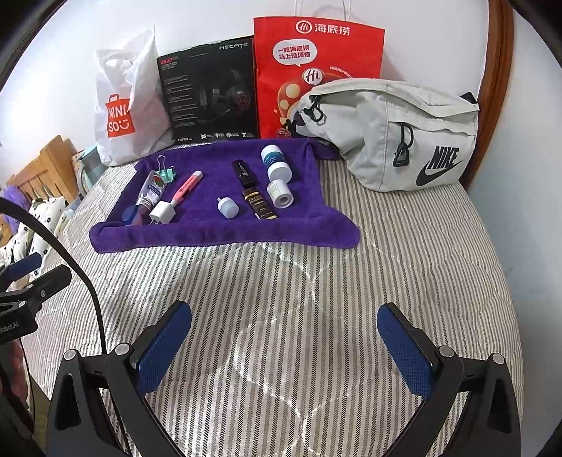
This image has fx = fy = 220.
Need depth of the white tape roll near <279, 192> from the camera.
11.5 inches

I'd like the distance from the camera to the blue cap near <129, 214>.
10.6 inches

How far away from the viewer does the black headset box near <209, 95> sit?
14.8 inches

For this image, determine the depth of the spot at pixel <352, 332>.
7.8 inches

From where this photo was taken, how far away is the white Miniso bag near <121, 112>?
12.8 inches

Work out how far the brown-labelled stick near <261, 205> is from the camera's viewpoint.
11.8 inches

How far back from the lens is the red paper bag near <316, 70>?
12.0 inches

